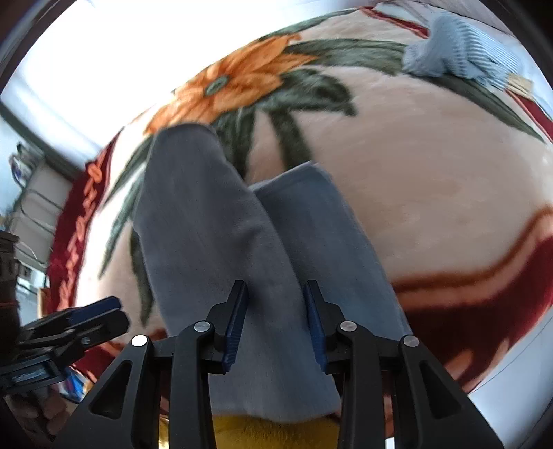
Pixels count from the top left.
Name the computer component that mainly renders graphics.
The GPU

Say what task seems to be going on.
The gripper seems to be folding or handling a grey garment on a blanket.

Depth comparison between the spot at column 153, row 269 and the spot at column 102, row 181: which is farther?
That would be the spot at column 102, row 181.

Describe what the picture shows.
A wide-angle view shows black gripper fingers at a dark grey garment lying on a cream and red blanket with an orange flower and green leaves, with a light blue striped cloth near the top right.

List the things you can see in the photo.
A folded dark grey garment, a flowered blanket, a light blue striped cloth, something yellow at the bottom edge, and black gripper fingers.

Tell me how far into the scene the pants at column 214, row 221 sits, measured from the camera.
About 0.127 m.

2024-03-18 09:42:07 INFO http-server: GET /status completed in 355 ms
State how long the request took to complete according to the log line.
355 ms

